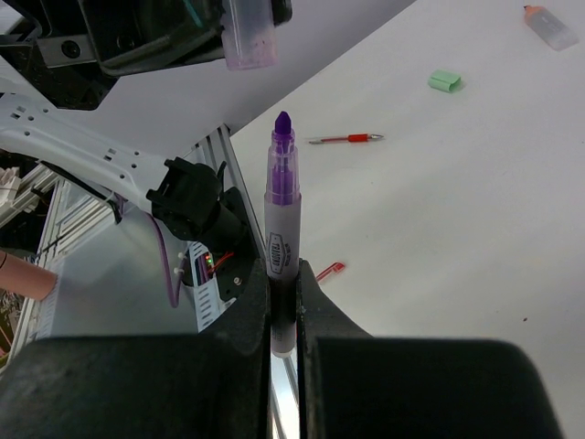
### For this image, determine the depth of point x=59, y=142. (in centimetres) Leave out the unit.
39.9

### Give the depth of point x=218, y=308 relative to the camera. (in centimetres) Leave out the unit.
48.5

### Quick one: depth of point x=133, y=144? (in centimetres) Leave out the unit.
73.1

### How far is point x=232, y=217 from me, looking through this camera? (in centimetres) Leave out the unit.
50.9

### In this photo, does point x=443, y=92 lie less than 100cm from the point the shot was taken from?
yes

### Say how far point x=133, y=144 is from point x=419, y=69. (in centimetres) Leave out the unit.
55.7

